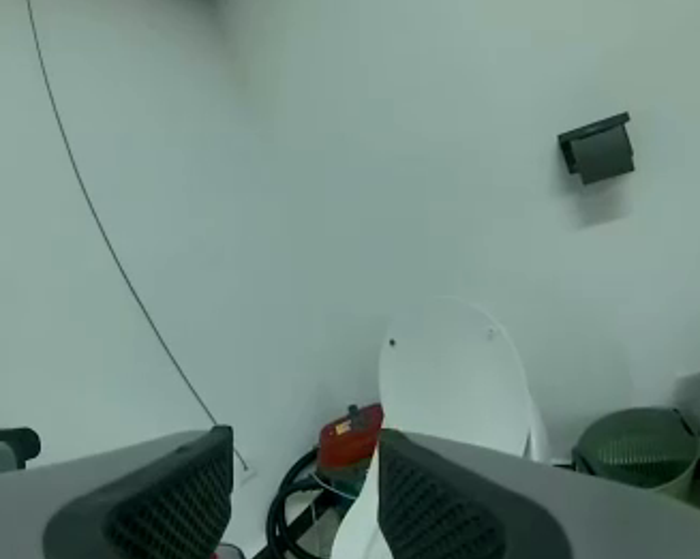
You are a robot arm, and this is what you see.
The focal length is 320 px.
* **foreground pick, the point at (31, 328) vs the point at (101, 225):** point at (31, 328)
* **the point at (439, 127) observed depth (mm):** 944
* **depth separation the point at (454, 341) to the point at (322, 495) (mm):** 391
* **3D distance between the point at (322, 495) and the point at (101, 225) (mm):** 1258
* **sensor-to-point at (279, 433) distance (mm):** 1151
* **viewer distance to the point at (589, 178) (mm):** 693
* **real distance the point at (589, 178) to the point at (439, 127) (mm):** 452
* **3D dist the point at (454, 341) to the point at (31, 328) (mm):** 1060
